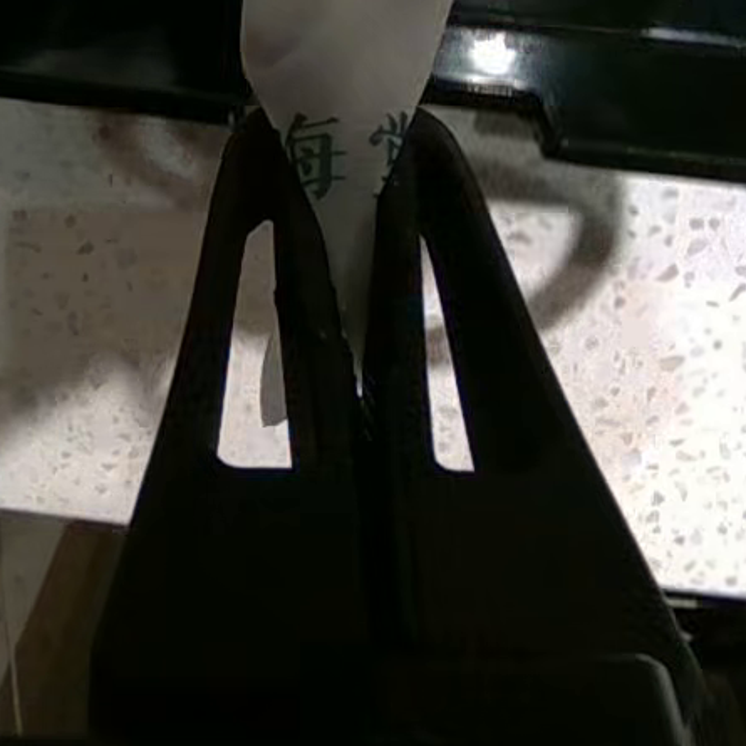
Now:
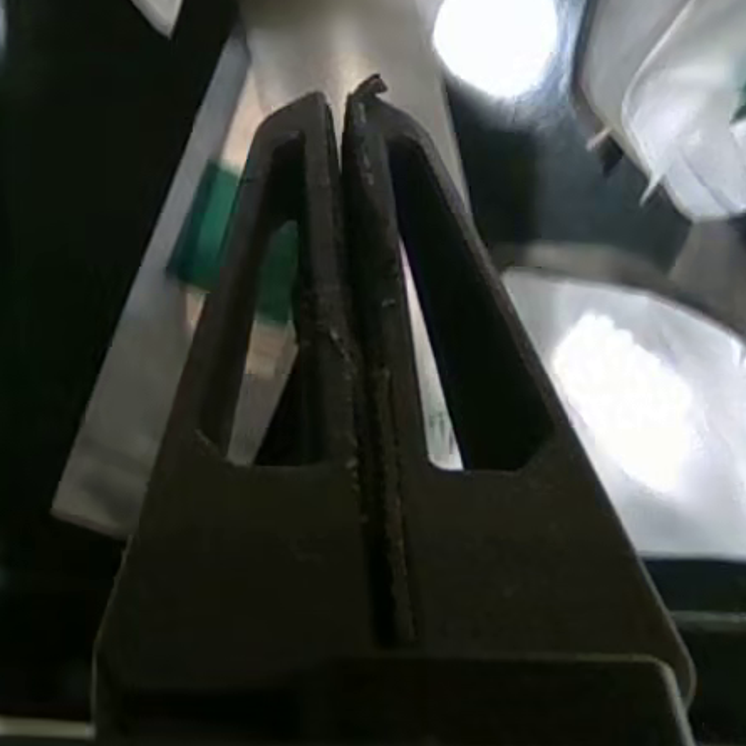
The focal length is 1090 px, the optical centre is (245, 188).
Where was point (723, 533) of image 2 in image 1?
out of view
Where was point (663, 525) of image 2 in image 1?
out of view
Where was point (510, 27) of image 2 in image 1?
out of view
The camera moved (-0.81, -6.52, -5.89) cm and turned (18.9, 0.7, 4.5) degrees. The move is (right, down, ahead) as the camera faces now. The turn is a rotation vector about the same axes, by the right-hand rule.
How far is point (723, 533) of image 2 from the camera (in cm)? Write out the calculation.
Match in image 1: out of view, so can't triangulate
Depth by eye: about 20.4 cm
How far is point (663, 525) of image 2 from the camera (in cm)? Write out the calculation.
Match in image 1: out of view, so can't triangulate
Depth by eye: about 21.2 cm
